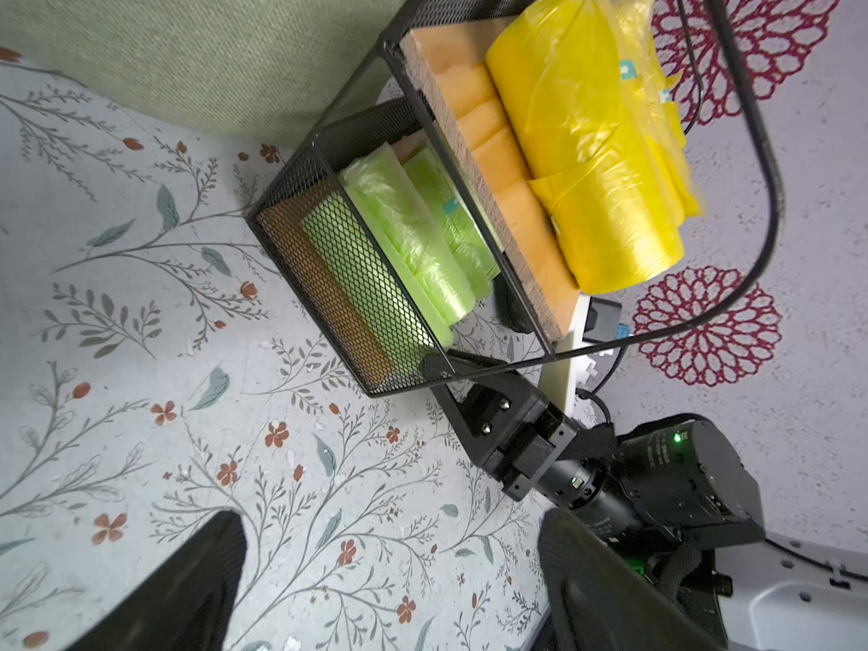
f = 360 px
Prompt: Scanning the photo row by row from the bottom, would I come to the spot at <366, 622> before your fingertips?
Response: yes

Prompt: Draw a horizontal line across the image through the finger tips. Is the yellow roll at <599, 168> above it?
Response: yes

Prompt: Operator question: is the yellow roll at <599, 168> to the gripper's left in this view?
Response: no

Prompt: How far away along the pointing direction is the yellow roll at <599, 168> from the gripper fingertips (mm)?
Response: 119 mm

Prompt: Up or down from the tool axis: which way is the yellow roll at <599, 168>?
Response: up

